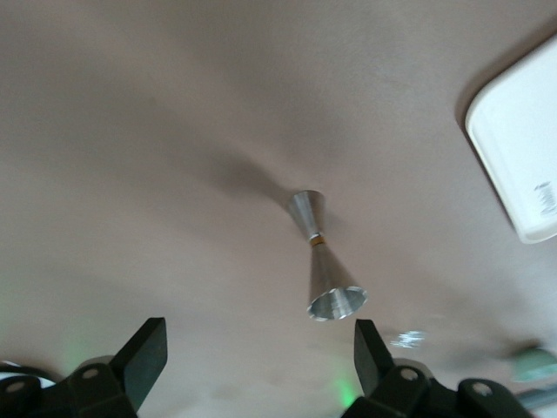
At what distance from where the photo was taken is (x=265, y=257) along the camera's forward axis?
40.0 centimetres

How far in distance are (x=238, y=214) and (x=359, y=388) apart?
0.795 m

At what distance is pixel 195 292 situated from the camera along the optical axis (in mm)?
427

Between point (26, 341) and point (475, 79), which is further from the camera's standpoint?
point (26, 341)

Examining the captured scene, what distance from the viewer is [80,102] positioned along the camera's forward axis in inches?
9.06

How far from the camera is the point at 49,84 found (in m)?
0.219

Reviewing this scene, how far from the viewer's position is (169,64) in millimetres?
223

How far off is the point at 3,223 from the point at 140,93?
7.19 inches

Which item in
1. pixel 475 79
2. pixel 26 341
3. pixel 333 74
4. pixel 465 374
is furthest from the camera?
pixel 465 374

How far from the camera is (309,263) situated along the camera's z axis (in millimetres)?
425

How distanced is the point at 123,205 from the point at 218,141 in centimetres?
10.9

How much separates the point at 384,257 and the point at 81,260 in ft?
1.173

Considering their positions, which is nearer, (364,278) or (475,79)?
(475,79)

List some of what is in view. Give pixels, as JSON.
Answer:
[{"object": "jigger", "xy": [319, 262]}]

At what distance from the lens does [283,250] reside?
0.396 metres

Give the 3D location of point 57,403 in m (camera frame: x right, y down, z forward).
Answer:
(-0.067, 0.057, 0.100)

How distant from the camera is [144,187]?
29.3cm

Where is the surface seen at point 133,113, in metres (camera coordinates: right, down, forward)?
(-0.107, -0.072, 0.243)
